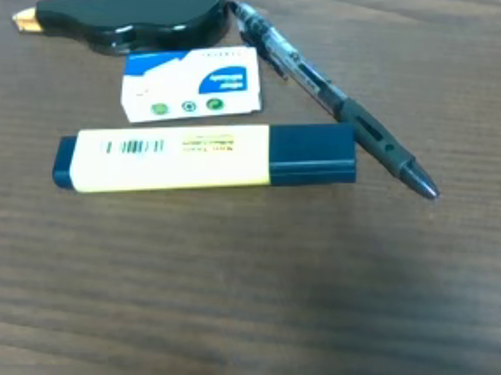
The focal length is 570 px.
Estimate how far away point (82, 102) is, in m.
0.247
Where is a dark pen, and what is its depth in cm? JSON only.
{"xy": [332, 98], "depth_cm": 24.2}
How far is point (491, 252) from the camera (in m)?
0.215
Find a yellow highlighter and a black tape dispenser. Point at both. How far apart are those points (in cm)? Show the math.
Yellow highlighter: at (201, 157), depth ≈ 21.5 cm
Black tape dispenser: at (138, 9), depth ≈ 25.4 cm
Difference in the image plane ≈ 8.1 cm
Depth difference = 25.4 − 21.5 = 3.9 cm
Total distance = √(difference in the image plane² + depth difference²) = √(8.1² + 3.9²) = 9.0 cm
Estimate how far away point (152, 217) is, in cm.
21.8
